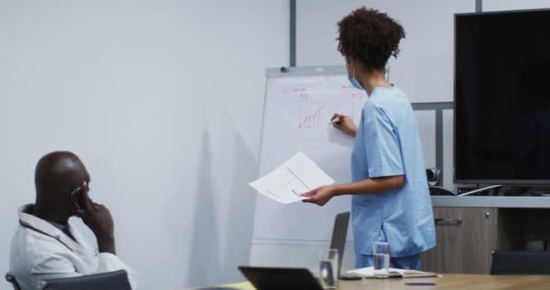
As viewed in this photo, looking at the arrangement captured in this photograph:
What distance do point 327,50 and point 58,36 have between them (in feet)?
8.60

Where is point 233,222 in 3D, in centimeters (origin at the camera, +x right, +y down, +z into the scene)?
(-22, 40, 711)

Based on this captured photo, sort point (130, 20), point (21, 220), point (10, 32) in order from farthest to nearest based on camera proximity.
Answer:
1. point (130, 20)
2. point (10, 32)
3. point (21, 220)

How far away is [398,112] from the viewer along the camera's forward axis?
489 cm

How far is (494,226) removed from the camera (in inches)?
246

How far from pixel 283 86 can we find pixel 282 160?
38 centimetres

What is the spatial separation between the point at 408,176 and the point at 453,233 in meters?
1.59

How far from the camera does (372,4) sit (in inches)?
296

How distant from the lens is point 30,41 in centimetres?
517

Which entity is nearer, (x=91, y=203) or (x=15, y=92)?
(x=91, y=203)

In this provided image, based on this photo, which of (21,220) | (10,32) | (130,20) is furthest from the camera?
(130,20)

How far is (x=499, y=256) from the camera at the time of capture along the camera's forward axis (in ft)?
14.2

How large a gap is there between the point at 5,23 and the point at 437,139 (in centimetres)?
284

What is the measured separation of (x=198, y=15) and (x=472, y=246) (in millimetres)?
1763

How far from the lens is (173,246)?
6399 millimetres

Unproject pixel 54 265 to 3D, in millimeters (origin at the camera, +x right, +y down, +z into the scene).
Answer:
(-606, 330, 3739)

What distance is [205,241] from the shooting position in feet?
22.2

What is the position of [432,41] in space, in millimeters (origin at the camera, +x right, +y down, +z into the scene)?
(840, -551, 7240)

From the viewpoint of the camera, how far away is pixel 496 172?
21.2 feet

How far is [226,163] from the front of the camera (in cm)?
701

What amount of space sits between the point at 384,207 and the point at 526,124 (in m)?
1.77

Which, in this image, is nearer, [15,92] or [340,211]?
[15,92]

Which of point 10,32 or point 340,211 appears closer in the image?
point 10,32
